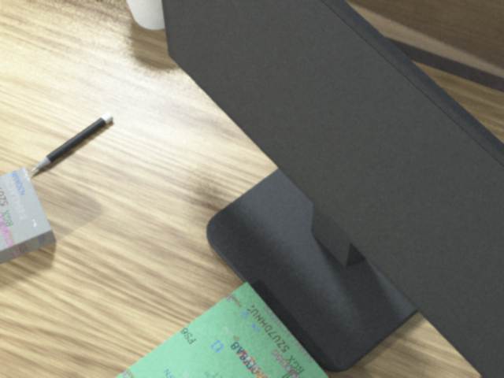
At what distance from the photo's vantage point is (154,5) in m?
1.194

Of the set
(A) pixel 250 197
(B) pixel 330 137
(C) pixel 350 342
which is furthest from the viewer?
(A) pixel 250 197

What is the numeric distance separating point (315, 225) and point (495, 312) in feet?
0.943

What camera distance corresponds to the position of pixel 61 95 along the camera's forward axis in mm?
1203

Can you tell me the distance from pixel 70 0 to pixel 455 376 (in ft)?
2.100

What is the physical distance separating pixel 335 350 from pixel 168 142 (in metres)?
0.307

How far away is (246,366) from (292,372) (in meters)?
0.046

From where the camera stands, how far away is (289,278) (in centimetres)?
108.0

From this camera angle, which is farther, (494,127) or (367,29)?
(494,127)

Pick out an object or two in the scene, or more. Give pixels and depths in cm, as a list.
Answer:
- pen (75,140): 116.3 cm

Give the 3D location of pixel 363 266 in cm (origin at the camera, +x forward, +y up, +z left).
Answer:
(108.6, -8.1, -11.6)

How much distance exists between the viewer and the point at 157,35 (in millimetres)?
1244

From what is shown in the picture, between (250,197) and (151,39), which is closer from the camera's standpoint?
(250,197)

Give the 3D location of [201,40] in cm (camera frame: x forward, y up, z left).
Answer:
(100.2, 14.3, 4.8)

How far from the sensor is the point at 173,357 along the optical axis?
3.388ft

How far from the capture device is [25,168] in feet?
3.689

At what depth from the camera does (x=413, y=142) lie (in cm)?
77.6

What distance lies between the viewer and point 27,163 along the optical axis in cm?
116.0
